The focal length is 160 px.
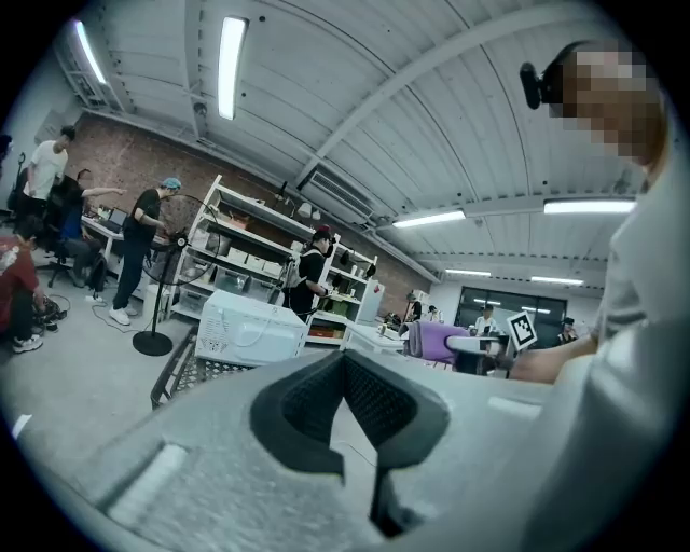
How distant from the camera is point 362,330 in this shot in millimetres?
1708

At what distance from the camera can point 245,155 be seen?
7.726 ft

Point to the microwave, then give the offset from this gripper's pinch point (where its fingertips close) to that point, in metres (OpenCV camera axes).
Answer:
(250, 328), offset (-0.381, 0.168, 0.470)

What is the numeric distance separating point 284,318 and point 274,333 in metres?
0.099

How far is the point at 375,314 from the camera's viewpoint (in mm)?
3452

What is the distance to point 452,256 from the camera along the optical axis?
3849 millimetres

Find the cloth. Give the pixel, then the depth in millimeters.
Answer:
[437, 341], 263 millimeters

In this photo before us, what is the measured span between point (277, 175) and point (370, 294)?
2994 mm

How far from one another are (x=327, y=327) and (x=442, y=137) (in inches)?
126.77

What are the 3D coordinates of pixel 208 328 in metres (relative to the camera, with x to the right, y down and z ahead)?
(-0.525, 0.215, 0.506)

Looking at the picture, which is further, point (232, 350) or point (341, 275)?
point (341, 275)

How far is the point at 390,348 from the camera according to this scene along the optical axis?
4.711 feet

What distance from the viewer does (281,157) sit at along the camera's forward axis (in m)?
2.301

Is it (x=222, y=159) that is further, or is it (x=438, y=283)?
(x=438, y=283)

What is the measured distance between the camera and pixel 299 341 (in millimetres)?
710

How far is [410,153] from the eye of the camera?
64.92 inches

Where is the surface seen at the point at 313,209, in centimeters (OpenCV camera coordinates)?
(-57.1, -117.4, 287.3)

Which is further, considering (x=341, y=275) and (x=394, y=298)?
(x=394, y=298)

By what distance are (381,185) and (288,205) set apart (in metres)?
1.551
